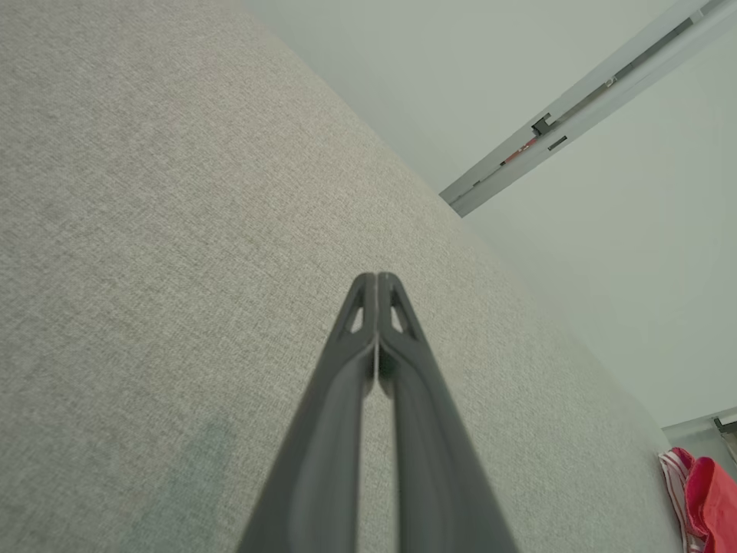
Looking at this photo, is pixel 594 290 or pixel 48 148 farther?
pixel 594 290

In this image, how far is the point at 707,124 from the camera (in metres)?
0.606

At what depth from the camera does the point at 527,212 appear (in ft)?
2.489

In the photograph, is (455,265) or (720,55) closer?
(455,265)

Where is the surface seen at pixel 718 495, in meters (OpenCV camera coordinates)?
(0.399, 0.250, 0.409)

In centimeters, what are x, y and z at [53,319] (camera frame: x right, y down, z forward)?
(-11.5, 1.6, 13.3)

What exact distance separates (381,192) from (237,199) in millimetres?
154

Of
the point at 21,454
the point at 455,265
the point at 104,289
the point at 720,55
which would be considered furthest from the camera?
the point at 720,55

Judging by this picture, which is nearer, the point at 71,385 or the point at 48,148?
the point at 71,385

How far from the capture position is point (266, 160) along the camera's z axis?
248 millimetres

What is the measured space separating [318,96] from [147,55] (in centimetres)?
17.1

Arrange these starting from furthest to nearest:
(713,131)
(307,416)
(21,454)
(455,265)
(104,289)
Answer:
1. (713,131)
2. (455,265)
3. (104,289)
4. (21,454)
5. (307,416)

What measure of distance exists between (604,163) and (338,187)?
0.620 m

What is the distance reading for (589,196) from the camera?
71.7 cm

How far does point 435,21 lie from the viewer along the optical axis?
1.882 ft

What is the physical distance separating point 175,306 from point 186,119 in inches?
4.92

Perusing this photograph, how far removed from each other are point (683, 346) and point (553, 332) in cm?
72.7

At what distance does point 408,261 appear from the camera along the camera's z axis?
302mm

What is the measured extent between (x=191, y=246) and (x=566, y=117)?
27.12 inches

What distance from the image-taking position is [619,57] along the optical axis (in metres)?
0.566

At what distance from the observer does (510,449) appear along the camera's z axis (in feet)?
0.885

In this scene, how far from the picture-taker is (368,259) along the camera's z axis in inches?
10.55

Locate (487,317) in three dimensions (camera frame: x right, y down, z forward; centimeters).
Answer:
(11.1, 3.8, 34.7)
